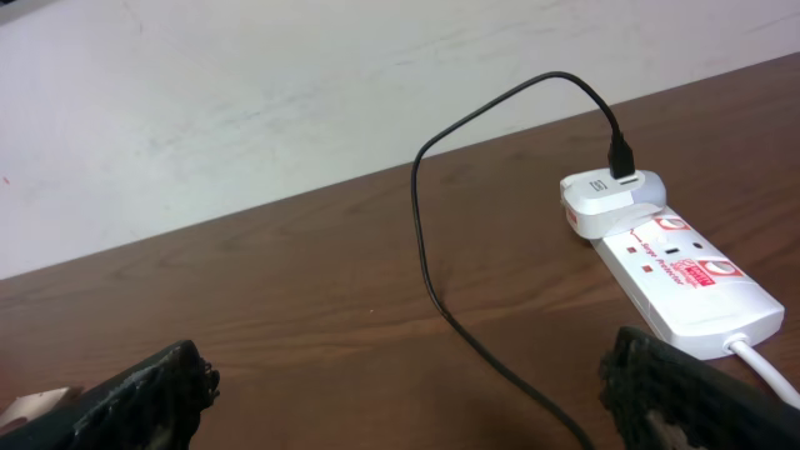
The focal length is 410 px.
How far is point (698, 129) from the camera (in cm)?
43.6
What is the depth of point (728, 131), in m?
0.416
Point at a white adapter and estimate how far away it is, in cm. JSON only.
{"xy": [609, 205], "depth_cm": 30.1}
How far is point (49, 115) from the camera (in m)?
0.587
